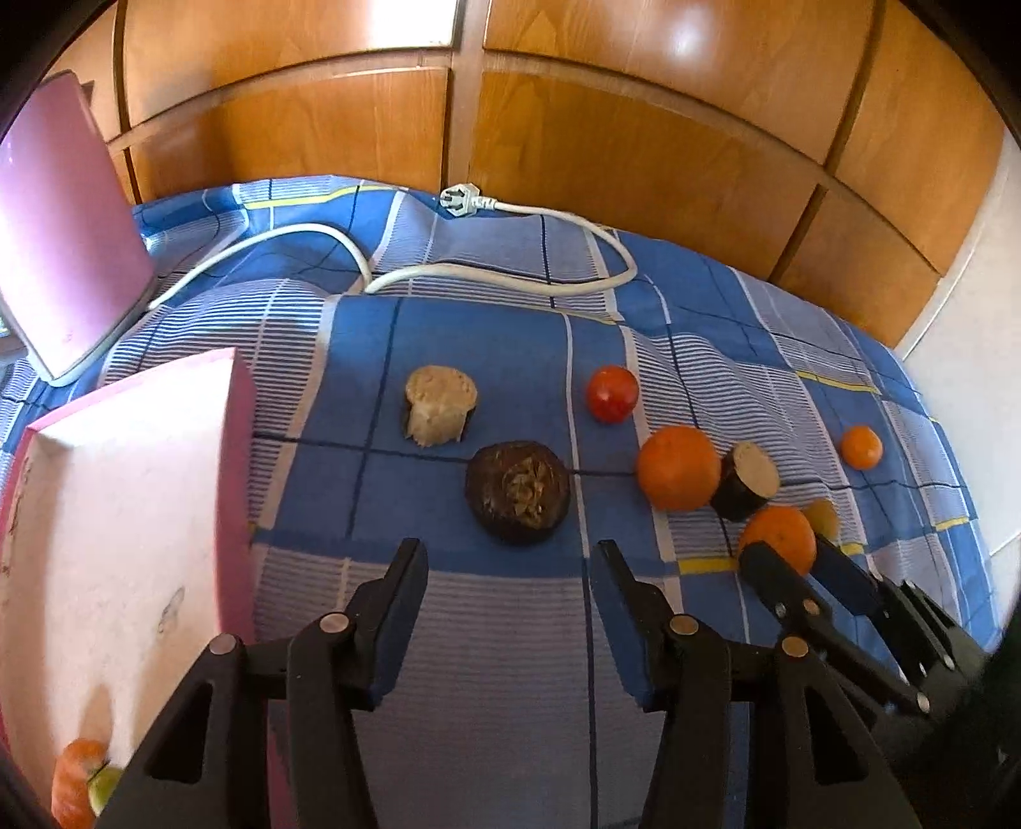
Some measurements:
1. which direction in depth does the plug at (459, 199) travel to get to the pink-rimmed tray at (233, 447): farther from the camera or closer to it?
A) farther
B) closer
B) closer
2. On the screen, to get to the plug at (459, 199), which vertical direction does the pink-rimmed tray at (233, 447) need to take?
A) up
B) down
A) up
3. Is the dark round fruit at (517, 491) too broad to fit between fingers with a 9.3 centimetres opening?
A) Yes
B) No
B) No
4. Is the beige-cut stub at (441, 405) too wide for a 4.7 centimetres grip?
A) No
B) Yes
A) No
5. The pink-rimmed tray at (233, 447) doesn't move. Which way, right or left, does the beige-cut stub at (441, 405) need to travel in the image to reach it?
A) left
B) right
A) left
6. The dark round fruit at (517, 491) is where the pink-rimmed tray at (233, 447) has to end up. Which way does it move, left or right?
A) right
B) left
A) right
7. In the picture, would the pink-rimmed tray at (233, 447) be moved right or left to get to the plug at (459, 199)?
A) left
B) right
B) right
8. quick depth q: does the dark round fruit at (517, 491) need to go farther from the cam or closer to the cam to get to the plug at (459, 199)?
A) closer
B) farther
B) farther
